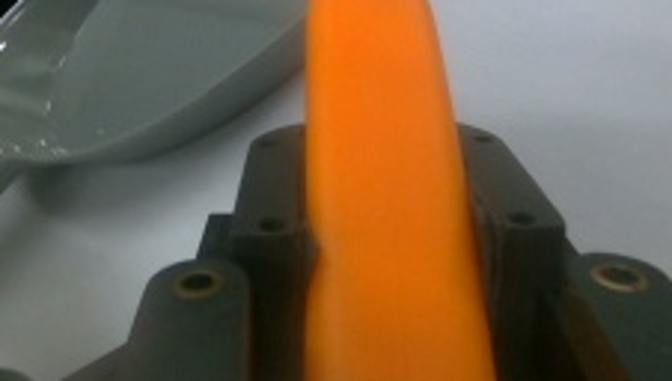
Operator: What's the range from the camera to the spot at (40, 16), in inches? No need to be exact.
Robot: 13 in
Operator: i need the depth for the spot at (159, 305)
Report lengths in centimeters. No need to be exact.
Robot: 7 cm
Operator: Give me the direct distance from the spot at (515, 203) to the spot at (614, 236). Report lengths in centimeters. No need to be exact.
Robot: 10 cm
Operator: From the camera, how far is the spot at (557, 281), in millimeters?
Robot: 76 mm
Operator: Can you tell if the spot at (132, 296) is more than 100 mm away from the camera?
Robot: Yep
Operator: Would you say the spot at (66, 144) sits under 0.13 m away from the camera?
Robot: Nope
